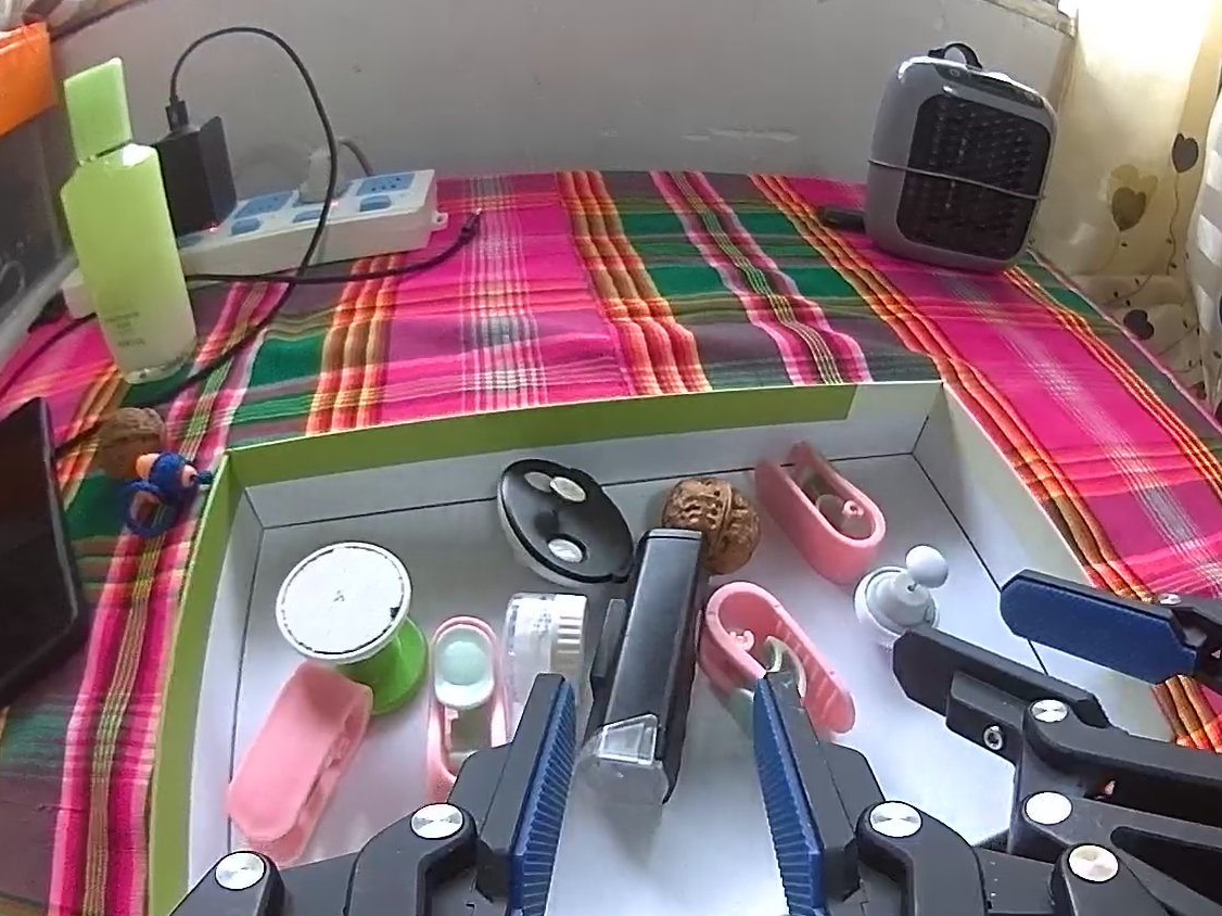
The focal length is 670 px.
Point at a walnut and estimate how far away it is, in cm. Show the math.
Pixel: (707, 507)
Edge pixels: (677, 484), (750, 557)
Span in pixels = √((750 − 677)² + (557 − 484)²) = 103 px
Actual span ≈ 2.9 cm
Distance from the camera = focal length × actual span / span in pixels = 670 × 2.9 / 103 = 18.9 cm
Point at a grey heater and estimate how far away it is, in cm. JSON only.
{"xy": [960, 135], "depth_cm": 31.2}
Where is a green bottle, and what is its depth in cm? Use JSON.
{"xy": [134, 203], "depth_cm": 19.3}
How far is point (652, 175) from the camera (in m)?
0.435
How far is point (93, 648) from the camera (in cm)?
15.5
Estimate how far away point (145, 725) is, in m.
0.143
